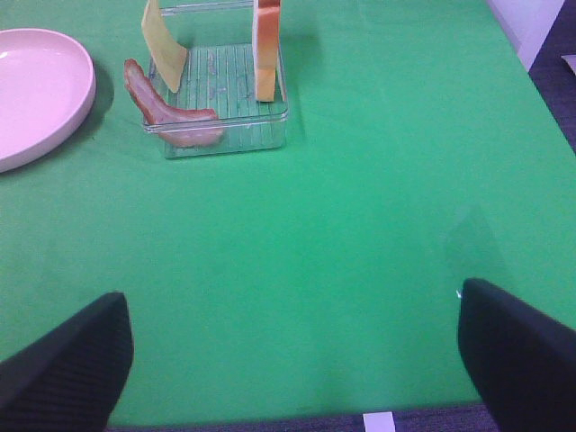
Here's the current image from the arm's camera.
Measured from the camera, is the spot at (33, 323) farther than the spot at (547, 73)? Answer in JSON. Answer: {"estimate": false}
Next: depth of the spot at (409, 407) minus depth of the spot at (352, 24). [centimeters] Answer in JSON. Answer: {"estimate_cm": -25.3}
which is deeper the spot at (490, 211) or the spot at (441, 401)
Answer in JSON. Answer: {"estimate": "spot at (490, 211)"}
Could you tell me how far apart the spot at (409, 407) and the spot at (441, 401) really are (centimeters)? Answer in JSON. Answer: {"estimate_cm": 2.2}
